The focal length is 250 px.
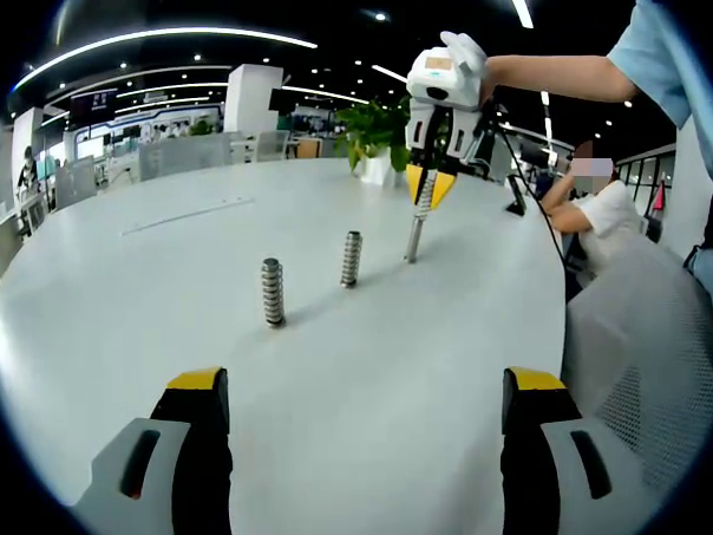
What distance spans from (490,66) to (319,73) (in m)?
6.29

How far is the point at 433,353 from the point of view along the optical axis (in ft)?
0.61

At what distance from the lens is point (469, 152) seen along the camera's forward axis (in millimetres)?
238

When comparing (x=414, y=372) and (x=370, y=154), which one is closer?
(x=414, y=372)

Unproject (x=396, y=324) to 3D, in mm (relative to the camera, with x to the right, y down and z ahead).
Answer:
(34, 49, 213)

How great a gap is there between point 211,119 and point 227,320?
6.35 meters

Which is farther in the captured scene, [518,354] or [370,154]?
[370,154]

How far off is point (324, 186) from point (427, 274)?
18.00 inches

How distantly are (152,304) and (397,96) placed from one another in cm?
667.5

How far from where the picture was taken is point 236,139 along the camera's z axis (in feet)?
9.15

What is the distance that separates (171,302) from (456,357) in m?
0.26

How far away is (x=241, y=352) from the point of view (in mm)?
163

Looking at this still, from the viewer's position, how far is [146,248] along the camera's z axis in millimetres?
267

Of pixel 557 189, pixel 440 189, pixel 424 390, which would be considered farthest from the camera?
pixel 557 189

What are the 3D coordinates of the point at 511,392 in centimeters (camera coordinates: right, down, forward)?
(6.1, 5.0, 7.6)

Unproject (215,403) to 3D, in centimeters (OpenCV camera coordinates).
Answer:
(-5.1, 4.9, 7.0)

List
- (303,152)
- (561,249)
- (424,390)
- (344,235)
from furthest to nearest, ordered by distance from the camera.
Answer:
(303,152) → (561,249) → (344,235) → (424,390)

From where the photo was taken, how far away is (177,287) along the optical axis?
211 millimetres

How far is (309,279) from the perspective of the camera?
0.26m

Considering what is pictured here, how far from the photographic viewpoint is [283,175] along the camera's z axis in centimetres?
75.5

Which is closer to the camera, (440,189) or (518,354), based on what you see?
(518,354)

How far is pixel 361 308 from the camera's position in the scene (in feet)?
0.75

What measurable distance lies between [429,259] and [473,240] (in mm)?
154
